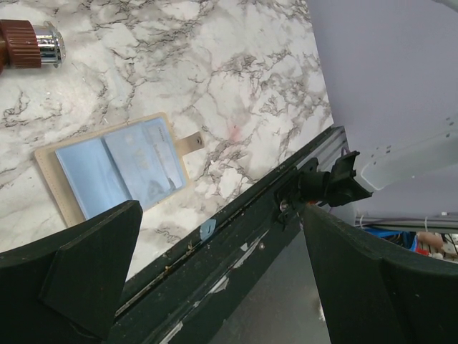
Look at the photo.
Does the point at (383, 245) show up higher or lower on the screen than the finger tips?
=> In the 2D image, the point at (383, 245) appears lower than the finger tips.
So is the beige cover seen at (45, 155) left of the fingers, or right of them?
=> The answer is left.
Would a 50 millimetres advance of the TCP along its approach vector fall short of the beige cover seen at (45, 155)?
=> yes
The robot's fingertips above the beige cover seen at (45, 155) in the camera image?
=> No.
